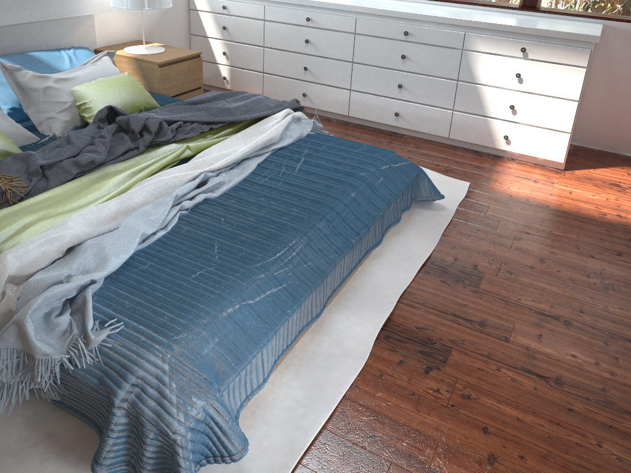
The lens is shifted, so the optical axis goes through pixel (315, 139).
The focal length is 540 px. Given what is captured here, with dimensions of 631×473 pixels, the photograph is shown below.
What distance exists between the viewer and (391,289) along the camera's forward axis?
7.24ft

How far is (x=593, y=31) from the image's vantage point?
3.28 metres

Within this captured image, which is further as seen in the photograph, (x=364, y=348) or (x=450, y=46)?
(x=450, y=46)

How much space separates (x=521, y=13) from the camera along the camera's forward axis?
385 centimetres

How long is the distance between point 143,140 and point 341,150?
99 centimetres

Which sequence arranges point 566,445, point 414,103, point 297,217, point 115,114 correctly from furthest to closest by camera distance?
1. point 414,103
2. point 115,114
3. point 297,217
4. point 566,445

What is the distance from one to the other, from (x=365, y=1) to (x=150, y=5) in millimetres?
1561

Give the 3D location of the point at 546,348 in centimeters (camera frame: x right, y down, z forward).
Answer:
(84, 76, 196)

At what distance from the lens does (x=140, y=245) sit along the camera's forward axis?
1.87 metres

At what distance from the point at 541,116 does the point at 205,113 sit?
2.11 m

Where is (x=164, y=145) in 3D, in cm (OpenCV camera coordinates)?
(-71, 3, 255)

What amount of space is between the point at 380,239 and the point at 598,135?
230 cm

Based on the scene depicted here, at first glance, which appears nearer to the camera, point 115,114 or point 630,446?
point 630,446

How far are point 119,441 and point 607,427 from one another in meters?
1.43

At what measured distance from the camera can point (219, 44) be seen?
4482 mm

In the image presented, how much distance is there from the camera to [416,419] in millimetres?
1639

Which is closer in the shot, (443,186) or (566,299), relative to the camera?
(566,299)

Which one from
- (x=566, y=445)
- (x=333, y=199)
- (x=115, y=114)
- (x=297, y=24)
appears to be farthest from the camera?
(x=297, y=24)

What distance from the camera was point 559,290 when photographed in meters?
2.29

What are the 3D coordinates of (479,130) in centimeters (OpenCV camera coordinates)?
(111, -6, 365)

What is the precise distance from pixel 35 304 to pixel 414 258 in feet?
5.09

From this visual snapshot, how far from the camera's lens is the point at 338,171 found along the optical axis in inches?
101

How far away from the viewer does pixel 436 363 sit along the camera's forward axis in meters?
1.86
